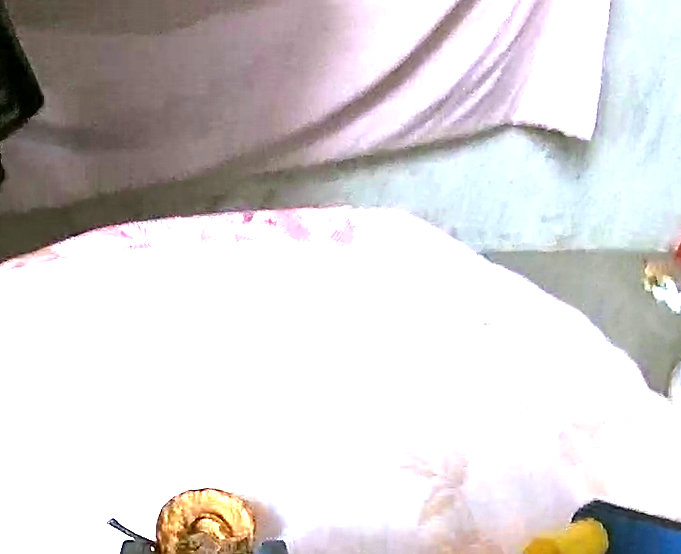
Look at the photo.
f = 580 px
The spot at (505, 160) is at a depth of 55.2 inches.
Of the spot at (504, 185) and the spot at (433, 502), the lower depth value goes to the spot at (433, 502).
